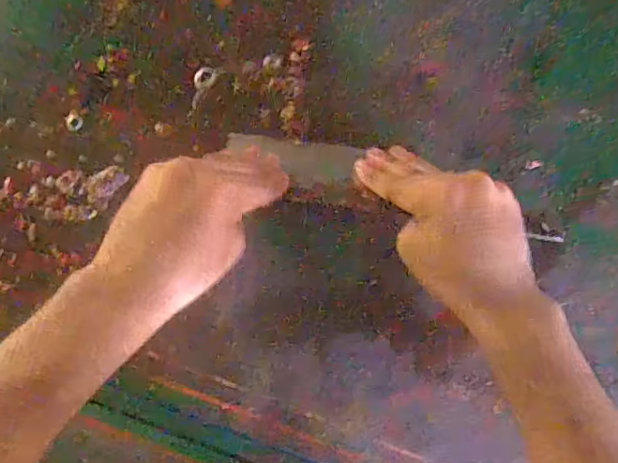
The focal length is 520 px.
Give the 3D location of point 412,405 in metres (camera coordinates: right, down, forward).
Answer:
(0.080, 0.135, 0.404)

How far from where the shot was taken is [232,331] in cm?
41.0

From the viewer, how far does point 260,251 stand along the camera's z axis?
0.41m

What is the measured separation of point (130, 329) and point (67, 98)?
230mm

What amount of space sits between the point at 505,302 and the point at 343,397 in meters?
0.15

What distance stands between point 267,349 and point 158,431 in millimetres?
103

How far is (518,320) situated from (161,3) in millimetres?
389

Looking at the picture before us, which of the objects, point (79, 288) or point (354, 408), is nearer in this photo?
point (79, 288)

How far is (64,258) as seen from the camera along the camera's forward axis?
41.0 centimetres

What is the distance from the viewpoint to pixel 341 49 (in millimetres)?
452

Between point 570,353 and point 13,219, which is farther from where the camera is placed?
point 13,219

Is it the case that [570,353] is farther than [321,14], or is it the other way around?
[321,14]

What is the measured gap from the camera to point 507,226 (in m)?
0.34

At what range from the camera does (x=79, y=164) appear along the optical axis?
16.62 inches

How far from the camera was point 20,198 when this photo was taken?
0.42 m

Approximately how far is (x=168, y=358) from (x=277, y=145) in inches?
7.34

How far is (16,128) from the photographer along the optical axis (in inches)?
16.90

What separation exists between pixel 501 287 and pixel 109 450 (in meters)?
0.30

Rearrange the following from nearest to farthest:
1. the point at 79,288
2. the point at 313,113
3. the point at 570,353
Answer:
the point at 79,288 → the point at 570,353 → the point at 313,113

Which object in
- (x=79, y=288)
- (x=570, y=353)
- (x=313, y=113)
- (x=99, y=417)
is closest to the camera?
(x=79, y=288)

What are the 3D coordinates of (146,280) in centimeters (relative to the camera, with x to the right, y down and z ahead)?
(-9.7, 2.9, 31.0)

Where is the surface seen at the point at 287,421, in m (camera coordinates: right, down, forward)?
(-0.017, 0.147, 0.404)

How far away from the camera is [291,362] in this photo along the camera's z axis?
0.41 m
